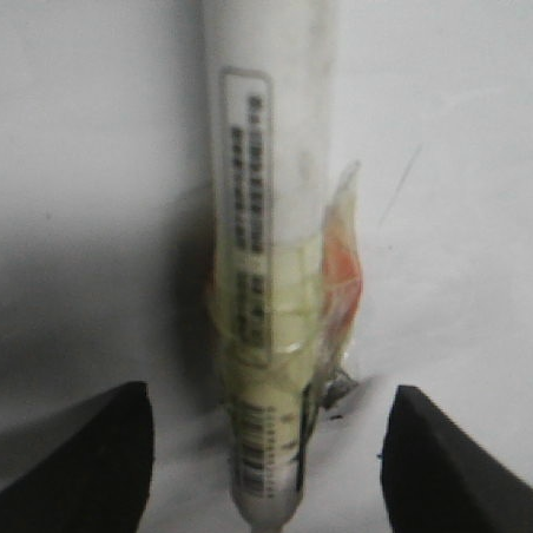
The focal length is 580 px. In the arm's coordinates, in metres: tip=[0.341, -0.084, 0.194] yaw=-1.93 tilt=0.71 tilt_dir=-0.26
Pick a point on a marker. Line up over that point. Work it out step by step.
Marker: pixel (269, 50)
Spot straight below the gripper: (269, 424)
Offset right in the picture ~ 0.003 m
Offset up in the picture ~ 0.034 m
Picture right, in the arm's axes = (cos(yaw), sin(yaw)) = (cos(-1.93), sin(-1.93)) = (-0.352, -0.936)
Picture up, in the arm's axes = (-sin(yaw), cos(yaw)) = (0.936, -0.352)
Move = offset right * picture right + offset up * picture up = 0.003 * (-0.352, -0.936) + 0.034 * (0.936, -0.352) = (0.031, -0.015) m
New position = tip + move = (0.341, -0.084) + (0.031, -0.015) = (0.372, -0.099) m
Length of the move = sqrt(0.031**2 + (-0.015)**2) = 0.034 m
Lined up already (within 0.02 m)? 0.034 >= 0.02, so no
